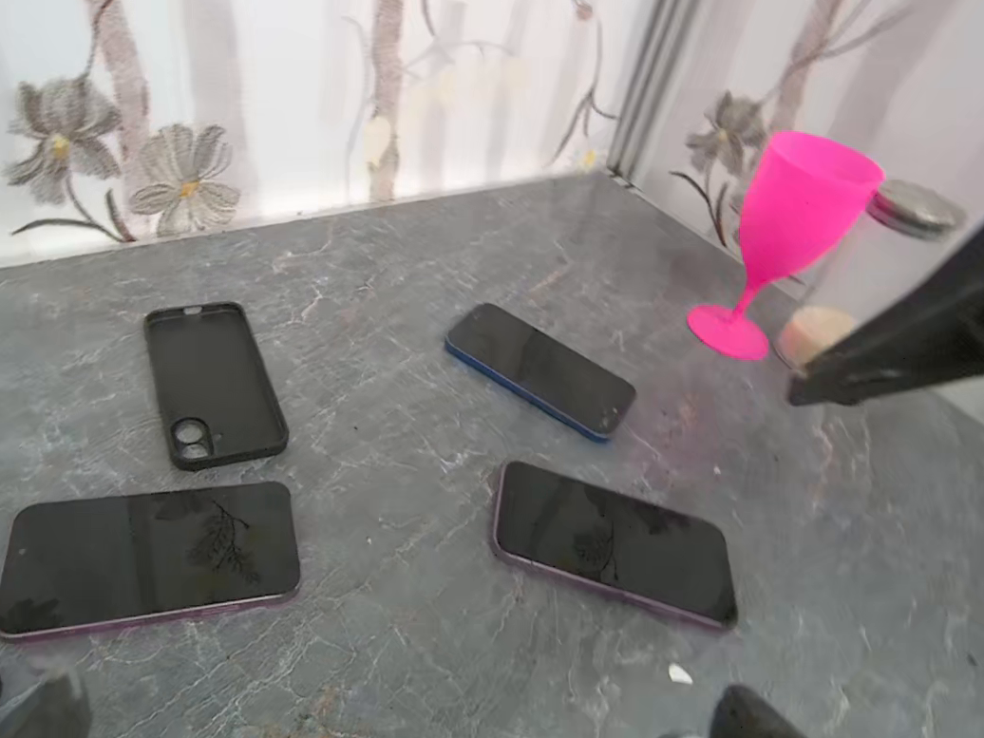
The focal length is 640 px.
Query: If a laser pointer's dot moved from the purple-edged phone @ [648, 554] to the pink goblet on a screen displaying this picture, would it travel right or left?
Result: right
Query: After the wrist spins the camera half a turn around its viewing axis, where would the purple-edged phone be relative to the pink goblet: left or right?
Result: right
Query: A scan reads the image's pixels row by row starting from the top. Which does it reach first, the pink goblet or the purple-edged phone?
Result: the pink goblet
